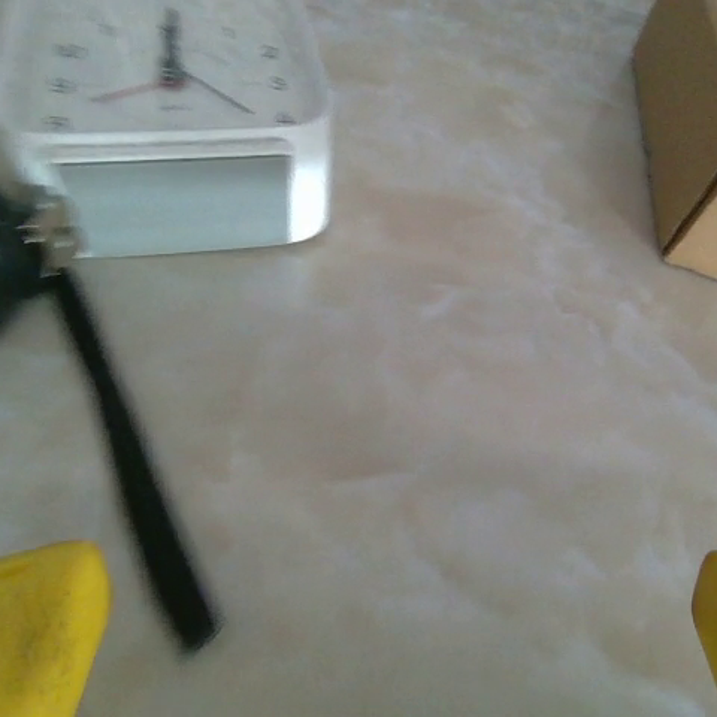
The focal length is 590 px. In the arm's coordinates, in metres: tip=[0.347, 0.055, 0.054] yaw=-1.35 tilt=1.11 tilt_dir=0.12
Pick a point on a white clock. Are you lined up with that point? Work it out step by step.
White clock: at (168, 120)
Going straight down, the gripper lands at: (364, 633)
Error right in the picture ~ -0.063 m
Error up in the picture ~ 0.117 m
Picture right, in the arm's axes = (cos(yaw), sin(yaw)) = (cos(-1.35), sin(-1.35)) = (0.219, -0.976)
Picture up, in the arm's axes = (-sin(yaw), cos(yaw)) = (0.976, 0.219)
Move = error right * picture right + error up * picture up = -0.063 * (0.219, -0.976) + 0.117 * (0.976, 0.219) = (0.100, 0.087) m
New position = tip + move = (0.347, 0.055) + (0.100, 0.087) = (0.447, 0.142) m
Distance to move = sqrt(0.100**2 + 0.087**2) = 0.133 m
Lined up (within 0.02 m)? 0.133 >= 0.02, so no
